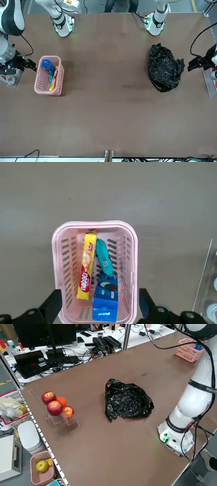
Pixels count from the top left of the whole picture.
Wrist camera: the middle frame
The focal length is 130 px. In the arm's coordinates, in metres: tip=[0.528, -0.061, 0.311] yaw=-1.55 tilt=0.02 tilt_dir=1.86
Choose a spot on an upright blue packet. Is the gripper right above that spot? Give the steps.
Upright blue packet: at (105, 300)
Where the gripper would land: (108, 250)
Error right in the picture ~ -0.004 m
Error up in the picture ~ -0.091 m
Picture right, in the arm's axes = (cos(yaw), sin(yaw)) = (cos(-1.55), sin(-1.55)) = (0.021, -1.000)
Picture up, in the arm's axes = (-sin(yaw), cos(yaw)) = (1.000, 0.021)
Move = error right * picture right + error up * picture up = -0.004 * (0.021, -1.000) + (-0.091) * (1.000, 0.021) = (-0.091, 0.002) m
New position = tip + move = (0.528, -0.061) + (-0.091, 0.002) = (0.437, -0.059) m
Length of the move = sqrt((-0.091)**2 + 0.002**2) = 0.091 m
Lined up (within 0.02 m)? 0.091 >= 0.02, so no
